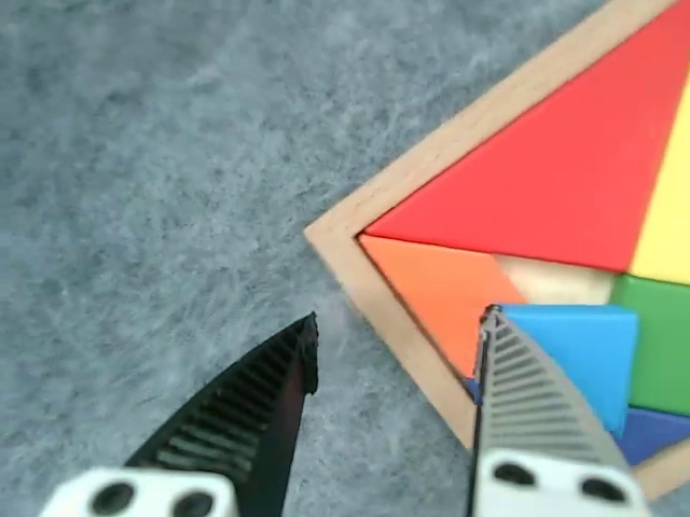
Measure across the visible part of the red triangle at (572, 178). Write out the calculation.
Physical size ~ 4.6 cm
Edges: (525, 113), (631, 259)
Size in the image = sqrt((631 - 525)**2 + (259 - 113)**2) = 180 px
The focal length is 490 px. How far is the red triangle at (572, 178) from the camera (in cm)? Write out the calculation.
Depth = focal length * physical size / size in the image = 490 * 4.6 / 180 = 12.5 cm
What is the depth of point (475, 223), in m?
0.127
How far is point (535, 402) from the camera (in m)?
0.090
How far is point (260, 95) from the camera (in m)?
0.137
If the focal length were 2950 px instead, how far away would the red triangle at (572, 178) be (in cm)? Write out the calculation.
Depth = focal length * physical size / size in the image = 2950 * 4.6 / 180 = 75.4 cm
